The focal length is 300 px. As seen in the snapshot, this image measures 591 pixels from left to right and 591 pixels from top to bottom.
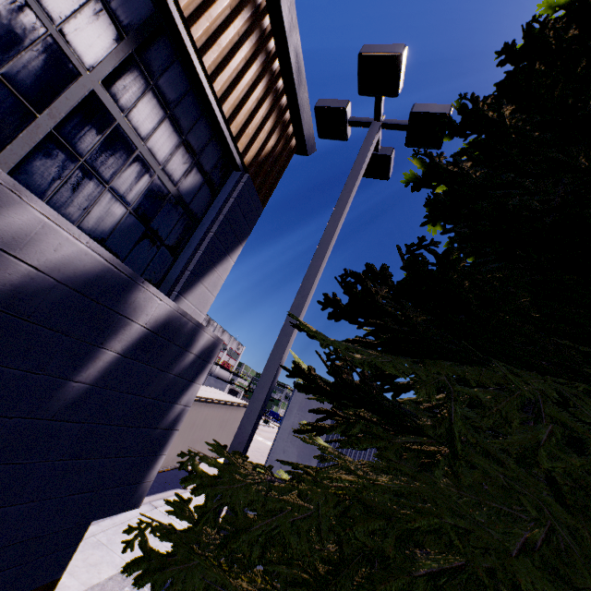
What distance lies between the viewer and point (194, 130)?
7.63 feet

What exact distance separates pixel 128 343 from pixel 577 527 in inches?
112

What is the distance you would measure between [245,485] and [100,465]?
118 centimetres

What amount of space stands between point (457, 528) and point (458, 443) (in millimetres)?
645

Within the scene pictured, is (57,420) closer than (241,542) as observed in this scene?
Yes

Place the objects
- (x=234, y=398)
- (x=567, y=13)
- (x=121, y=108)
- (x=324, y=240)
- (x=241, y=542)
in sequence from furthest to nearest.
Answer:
(x=234, y=398) → (x=567, y=13) → (x=324, y=240) → (x=241, y=542) → (x=121, y=108)

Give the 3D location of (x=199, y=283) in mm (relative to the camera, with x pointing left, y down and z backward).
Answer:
(867, -112, -2656)

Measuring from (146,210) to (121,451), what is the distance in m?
1.70

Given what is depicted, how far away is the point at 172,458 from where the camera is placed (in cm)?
1125

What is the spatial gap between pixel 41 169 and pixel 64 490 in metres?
1.80

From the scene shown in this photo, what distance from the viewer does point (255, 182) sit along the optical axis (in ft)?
10.0

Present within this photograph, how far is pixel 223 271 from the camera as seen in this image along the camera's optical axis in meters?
2.95

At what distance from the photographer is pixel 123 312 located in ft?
5.82

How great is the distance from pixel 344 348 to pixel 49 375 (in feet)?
6.79

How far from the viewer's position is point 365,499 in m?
2.25

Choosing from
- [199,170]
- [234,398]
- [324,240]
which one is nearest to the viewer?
[199,170]

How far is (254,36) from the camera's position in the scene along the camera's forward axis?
2463 millimetres

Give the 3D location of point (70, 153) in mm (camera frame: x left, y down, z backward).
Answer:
(1215, -766, -1597)

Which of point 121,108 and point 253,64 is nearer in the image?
point 121,108

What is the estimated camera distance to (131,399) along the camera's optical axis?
2.02 metres

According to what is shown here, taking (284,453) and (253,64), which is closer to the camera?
(253,64)

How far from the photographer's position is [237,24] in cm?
226

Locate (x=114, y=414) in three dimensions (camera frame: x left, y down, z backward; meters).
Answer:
(1.18, 0.77, -1.91)
